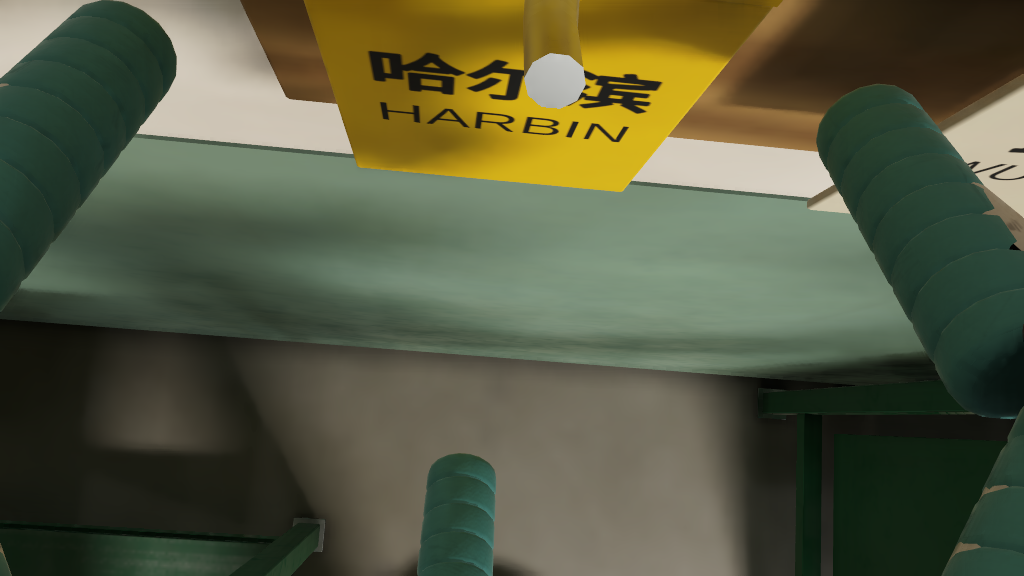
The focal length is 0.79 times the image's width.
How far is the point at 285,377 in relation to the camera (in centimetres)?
148.5

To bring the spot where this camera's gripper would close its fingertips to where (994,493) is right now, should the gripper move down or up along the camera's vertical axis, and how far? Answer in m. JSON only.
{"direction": "down", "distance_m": 0.023}

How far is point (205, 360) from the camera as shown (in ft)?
4.85

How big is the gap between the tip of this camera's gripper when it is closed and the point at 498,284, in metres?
0.58

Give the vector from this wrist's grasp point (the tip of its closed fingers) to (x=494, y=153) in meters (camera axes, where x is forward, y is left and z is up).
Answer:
(0.062, 0.000, 0.025)

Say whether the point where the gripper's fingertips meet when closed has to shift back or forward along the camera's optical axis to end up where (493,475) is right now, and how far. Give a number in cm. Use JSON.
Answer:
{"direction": "forward", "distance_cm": 3.4}

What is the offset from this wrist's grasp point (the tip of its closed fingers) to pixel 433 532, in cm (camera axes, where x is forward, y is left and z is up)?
(2.1, 1.1, -5.1)

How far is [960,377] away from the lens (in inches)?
3.07

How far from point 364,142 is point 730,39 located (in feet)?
0.30

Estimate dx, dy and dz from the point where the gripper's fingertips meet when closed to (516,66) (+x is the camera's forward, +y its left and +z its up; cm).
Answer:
(1.4, -0.5, 3.3)

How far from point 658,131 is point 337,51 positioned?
2.65 inches

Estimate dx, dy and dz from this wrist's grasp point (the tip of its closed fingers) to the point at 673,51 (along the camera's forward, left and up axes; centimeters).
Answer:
(0.4, -3.0, 3.3)

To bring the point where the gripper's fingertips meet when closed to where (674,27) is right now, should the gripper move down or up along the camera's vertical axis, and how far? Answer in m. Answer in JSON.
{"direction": "up", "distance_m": 0.034}

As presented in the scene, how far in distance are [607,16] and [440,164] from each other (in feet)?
0.28

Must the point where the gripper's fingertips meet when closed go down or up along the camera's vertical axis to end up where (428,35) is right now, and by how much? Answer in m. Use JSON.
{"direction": "up", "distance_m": 0.035}

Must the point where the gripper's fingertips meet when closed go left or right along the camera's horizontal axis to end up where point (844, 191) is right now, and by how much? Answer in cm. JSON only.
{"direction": "right", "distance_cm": 4.6}

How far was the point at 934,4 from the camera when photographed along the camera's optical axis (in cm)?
19.1

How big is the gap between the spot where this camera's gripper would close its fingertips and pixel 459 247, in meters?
0.44

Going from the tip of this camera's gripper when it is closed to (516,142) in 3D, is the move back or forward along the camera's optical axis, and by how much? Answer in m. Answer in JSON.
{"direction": "forward", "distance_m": 0.053}

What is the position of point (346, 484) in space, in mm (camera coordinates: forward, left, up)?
(1466, 297, -353)
